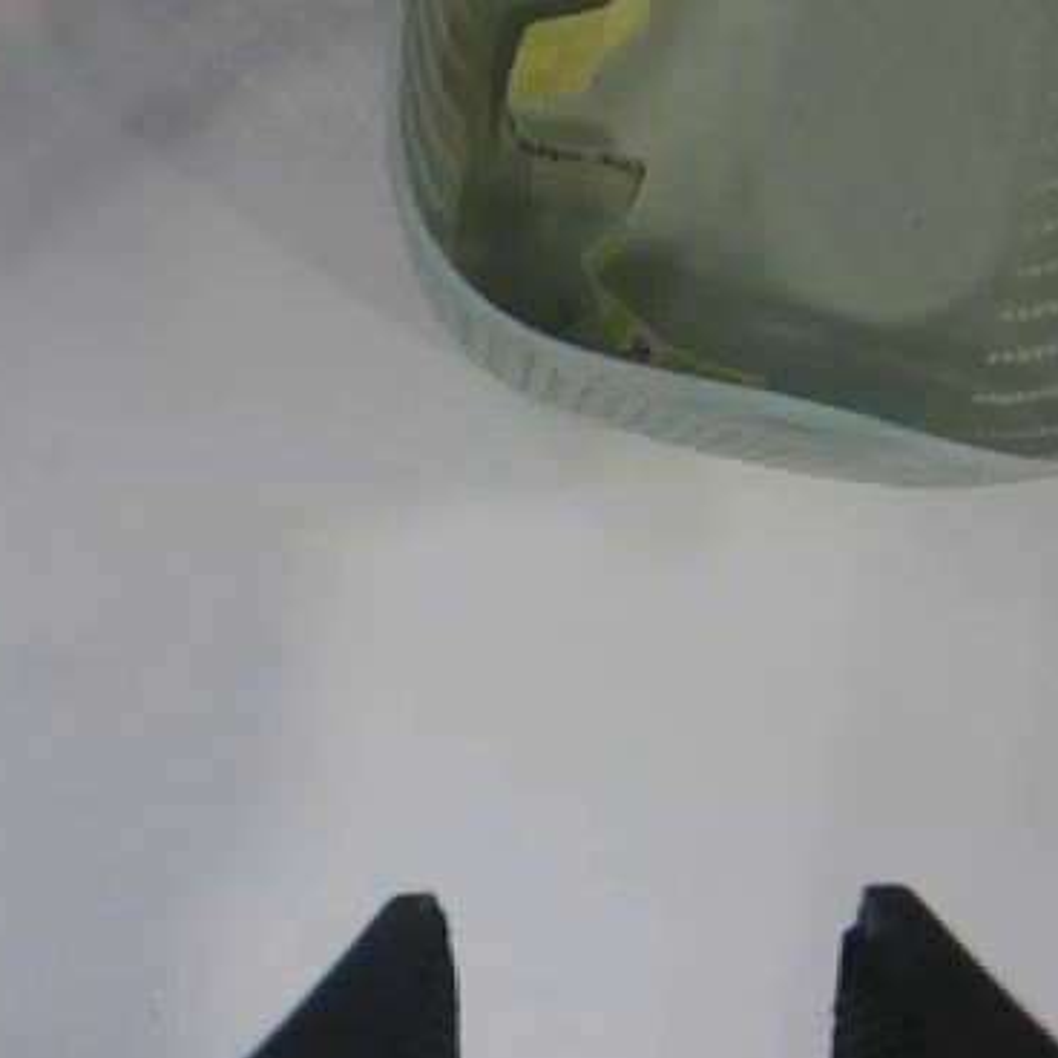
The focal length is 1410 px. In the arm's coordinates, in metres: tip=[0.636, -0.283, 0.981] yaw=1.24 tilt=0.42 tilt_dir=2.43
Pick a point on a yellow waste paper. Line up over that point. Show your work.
Yellow waste paper: at (564, 73)
Where the gripper would land: (483, 724)
Offset right in the picture ≈ 0.020 m
Offset up in the picture ≈ 0.143 m
Picture right, in the arm's axes = (cos(yaw), sin(yaw)) = (cos(1.24), sin(1.24)) = (0.325, 0.946)
Picture up, in the arm's axes = (-sin(yaw), cos(yaw)) = (-0.946, 0.325)
Move = offset right × picture right + offset up × picture up = 0.020 × (0.325, 0.946) + 0.143 × (-0.946, 0.325) = (-0.129, 0.065) m
Goal = tip + move = (0.636, -0.283) + (-0.129, 0.065) = (0.507, -0.218) m
Distance to move = √((-0.129)² + 0.065²) = 0.144 m
Lined up before the move (within 0.02 m)? 0.144 ≥ 0.02, so no
